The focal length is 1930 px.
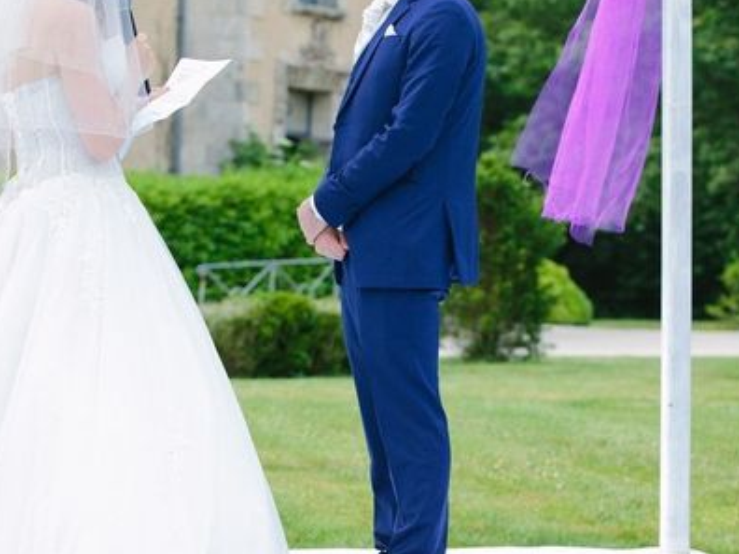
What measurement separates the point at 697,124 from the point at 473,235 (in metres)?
25.2

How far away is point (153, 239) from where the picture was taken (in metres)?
4.93

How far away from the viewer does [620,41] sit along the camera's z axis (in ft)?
18.9

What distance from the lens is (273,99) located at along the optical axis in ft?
77.3

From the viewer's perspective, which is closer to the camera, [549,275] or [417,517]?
[417,517]

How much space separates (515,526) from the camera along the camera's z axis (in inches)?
291

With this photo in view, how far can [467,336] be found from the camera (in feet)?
51.0

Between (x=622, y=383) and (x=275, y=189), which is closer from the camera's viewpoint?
(x=622, y=383)

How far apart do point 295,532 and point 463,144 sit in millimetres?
2501

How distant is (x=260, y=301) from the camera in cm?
1383

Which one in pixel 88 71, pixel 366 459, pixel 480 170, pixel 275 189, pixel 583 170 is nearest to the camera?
pixel 88 71

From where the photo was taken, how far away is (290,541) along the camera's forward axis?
6.89 m

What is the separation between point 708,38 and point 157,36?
9.85 meters

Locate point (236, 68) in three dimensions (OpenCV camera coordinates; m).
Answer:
(-1.57, -2.46, 22.70)

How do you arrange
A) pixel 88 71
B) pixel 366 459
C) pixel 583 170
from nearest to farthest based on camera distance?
pixel 88 71, pixel 583 170, pixel 366 459

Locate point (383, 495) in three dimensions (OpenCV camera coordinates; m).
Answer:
(0.04, 0.59, 5.22)

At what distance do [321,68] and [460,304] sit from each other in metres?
9.35

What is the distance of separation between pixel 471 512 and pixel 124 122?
3306 millimetres

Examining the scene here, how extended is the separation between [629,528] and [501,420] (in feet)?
11.0

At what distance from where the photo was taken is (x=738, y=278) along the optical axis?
23682 millimetres

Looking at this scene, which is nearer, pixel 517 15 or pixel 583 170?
pixel 583 170

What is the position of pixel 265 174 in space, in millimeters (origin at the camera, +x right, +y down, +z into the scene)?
(-1111, -1101, 20696)

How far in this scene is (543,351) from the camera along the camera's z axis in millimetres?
16460
